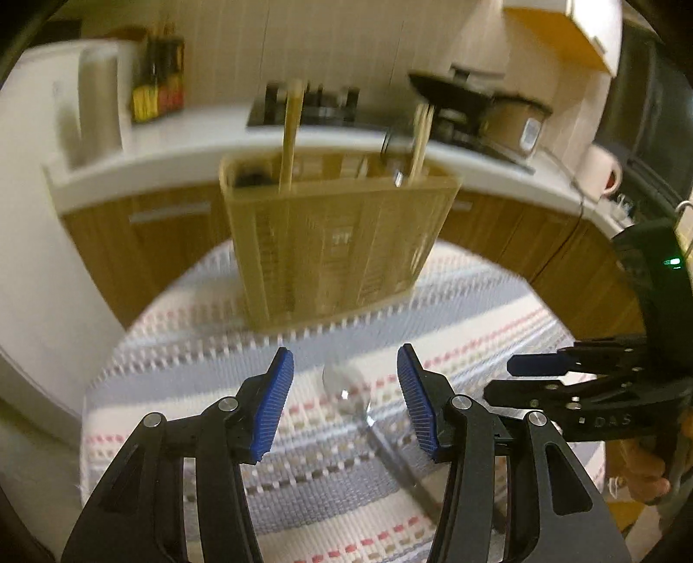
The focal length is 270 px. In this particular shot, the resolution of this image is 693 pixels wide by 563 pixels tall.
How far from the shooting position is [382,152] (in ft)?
0.682

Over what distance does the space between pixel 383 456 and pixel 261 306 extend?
15.3cm

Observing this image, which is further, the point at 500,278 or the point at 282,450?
the point at 500,278

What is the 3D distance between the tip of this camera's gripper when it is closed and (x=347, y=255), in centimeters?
9.0

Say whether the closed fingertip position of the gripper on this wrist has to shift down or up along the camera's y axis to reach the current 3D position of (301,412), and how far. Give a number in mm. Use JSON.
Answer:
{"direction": "down", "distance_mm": 63}

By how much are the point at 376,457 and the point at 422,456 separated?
3.8 centimetres

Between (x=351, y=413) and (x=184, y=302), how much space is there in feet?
0.645

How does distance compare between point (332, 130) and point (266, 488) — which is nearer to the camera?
point (266, 488)

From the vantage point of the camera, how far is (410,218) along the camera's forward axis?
19.7cm

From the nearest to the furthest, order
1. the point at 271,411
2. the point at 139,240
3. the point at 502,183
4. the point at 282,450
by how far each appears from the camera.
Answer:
the point at 271,411 < the point at 282,450 < the point at 139,240 < the point at 502,183

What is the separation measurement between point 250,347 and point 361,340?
10.1 cm

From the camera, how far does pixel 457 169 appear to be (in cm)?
39.9

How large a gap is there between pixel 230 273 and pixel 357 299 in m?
0.145

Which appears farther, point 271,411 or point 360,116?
point 360,116

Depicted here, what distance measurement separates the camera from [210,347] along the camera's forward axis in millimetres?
214

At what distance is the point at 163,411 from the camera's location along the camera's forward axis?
0.165 m

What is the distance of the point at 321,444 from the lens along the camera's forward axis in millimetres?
176

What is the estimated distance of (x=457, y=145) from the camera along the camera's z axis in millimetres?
489

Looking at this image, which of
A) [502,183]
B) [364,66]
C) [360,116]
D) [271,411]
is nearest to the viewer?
[271,411]

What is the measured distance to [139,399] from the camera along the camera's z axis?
0.537 ft

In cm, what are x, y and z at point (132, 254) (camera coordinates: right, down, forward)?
(-36.2, -5.7, 34.0)

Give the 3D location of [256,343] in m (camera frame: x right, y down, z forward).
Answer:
(-0.081, 0.049, 0.226)

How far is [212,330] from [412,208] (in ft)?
0.672

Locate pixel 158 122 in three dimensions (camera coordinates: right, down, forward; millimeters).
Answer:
(-433, -380, 408)

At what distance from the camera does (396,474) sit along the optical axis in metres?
0.165

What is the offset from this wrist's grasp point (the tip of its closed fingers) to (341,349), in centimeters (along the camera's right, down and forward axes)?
(-0.5, 2.1, 10.5)

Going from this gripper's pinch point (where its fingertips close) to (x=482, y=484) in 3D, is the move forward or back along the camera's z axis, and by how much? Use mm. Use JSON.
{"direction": "back", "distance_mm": 88}
